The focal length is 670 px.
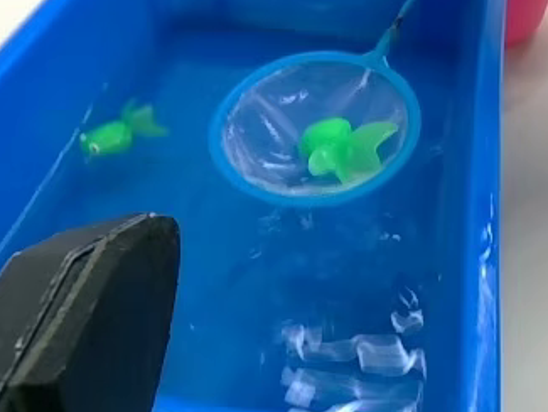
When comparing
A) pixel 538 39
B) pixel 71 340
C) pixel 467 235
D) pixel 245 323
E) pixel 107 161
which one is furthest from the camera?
pixel 538 39

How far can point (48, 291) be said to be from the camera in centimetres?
6.8

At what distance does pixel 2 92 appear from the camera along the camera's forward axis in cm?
24.7

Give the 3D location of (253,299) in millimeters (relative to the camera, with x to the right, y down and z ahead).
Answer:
(-7, 33, 231)

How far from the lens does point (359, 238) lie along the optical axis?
0.243 m

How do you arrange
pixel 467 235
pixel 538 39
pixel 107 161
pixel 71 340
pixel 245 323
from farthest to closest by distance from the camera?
pixel 538 39 → pixel 107 161 → pixel 245 323 → pixel 467 235 → pixel 71 340

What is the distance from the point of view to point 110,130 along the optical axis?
0.295m

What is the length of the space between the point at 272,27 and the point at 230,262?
0.161 metres

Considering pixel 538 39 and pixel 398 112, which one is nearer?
pixel 398 112

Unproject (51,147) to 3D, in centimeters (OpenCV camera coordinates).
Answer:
(-8.7, -2.2, 27.4)

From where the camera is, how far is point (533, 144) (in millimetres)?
309

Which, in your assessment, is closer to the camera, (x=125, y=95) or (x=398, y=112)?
(x=398, y=112)

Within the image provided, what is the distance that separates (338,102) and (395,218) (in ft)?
0.158

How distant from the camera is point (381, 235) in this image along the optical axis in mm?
243

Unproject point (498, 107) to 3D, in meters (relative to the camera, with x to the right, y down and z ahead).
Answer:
(0.072, -0.032, 0.209)

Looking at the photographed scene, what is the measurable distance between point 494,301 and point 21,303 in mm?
129

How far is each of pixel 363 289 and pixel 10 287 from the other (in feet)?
0.566

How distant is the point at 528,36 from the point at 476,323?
0.258 m

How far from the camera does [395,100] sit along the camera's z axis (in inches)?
9.36

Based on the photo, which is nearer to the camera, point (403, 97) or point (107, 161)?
point (403, 97)

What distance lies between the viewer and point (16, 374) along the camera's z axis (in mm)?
58

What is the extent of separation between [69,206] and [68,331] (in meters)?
0.222

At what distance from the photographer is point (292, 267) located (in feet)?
0.780
